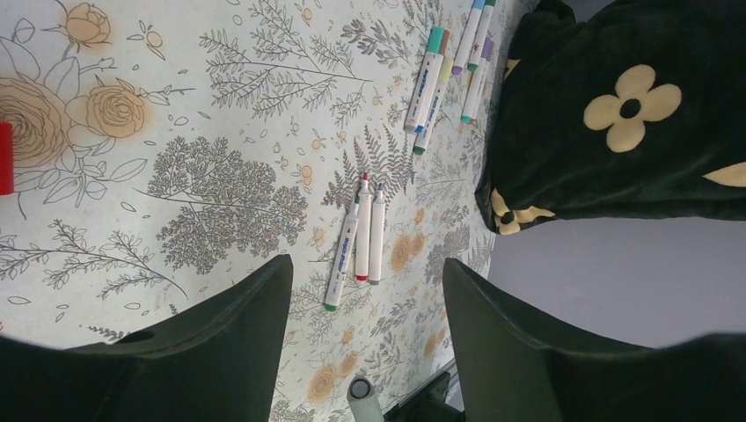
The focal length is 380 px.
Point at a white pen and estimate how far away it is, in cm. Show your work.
Pixel: (379, 204)
Opposite edges: (374, 284), (380, 183)
Apparent size = sqrt((380 - 374)^2 + (284 - 183)^2) = 101 px
Physical size ≈ 11.0 cm
Distance from the camera = focal length * physical size / apparent size = 380 * 11.0 / 101 = 41.4 cm
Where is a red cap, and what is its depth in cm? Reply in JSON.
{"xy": [9, 175], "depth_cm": 15.9}
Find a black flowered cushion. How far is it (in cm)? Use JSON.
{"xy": [618, 135], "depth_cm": 50.5}
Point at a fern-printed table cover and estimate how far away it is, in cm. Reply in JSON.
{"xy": [203, 113], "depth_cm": 23.0}
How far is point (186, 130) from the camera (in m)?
0.22
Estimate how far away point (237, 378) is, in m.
0.09
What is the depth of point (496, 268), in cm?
83.4
